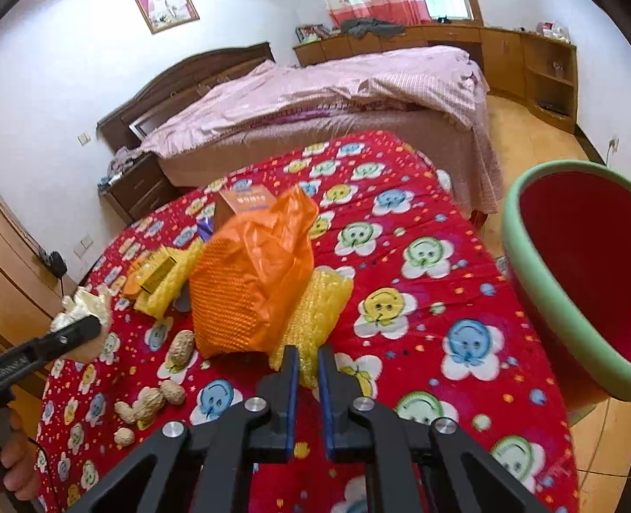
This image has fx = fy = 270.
Query: Need the camera-distance difference: pixel [311, 60] minus pixel [190, 125]. Use cm.
Result: around 127 centimeters
